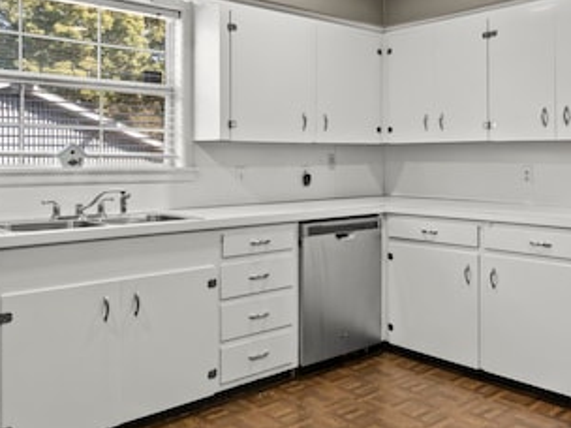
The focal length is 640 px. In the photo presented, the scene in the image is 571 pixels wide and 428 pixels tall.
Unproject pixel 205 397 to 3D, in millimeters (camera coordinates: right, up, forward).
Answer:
(-376, -897, 3417)

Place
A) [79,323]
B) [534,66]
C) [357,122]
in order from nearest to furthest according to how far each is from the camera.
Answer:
1. [79,323]
2. [534,66]
3. [357,122]

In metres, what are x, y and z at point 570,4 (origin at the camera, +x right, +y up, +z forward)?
(1.61, 1.18, 3.36)

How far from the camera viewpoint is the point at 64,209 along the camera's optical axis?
3.55m

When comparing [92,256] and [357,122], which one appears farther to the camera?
[357,122]

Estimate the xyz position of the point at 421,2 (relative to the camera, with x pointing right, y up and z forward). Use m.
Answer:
(0.97, 1.51, 4.39)

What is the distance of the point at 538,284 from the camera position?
3243mm

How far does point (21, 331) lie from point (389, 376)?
6.34ft

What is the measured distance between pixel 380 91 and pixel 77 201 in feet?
7.29

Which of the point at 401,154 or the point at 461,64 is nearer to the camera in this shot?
the point at 461,64

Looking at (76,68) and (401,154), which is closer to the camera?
(76,68)

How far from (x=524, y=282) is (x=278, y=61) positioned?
79.5 inches

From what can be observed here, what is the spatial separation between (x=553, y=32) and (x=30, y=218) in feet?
9.80

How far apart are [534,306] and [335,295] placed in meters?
1.17

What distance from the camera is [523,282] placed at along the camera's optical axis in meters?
3.32

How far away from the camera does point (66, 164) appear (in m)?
3.49

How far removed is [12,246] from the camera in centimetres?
281

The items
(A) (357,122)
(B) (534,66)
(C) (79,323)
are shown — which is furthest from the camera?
(A) (357,122)

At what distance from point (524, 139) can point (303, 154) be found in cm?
155

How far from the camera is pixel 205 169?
13.3ft

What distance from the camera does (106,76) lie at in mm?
3743

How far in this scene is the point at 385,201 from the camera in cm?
453

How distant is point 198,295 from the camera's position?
3.35 metres
